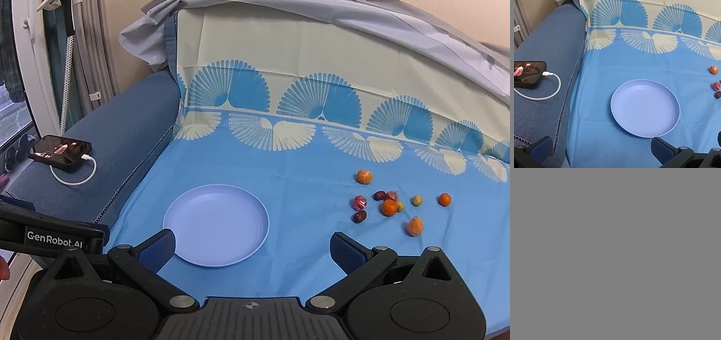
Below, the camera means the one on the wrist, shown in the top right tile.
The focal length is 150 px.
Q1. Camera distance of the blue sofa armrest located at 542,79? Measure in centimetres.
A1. I'd say 31.2 centimetres.

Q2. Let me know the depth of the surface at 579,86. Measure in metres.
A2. Roughly 0.479 metres from the viewpoint.

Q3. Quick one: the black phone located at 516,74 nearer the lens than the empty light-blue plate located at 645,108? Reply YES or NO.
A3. YES

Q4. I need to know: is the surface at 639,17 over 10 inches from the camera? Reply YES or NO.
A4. YES

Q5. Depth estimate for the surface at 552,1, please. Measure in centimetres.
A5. 78.9 centimetres, roughly.

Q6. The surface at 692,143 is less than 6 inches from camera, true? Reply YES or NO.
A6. NO

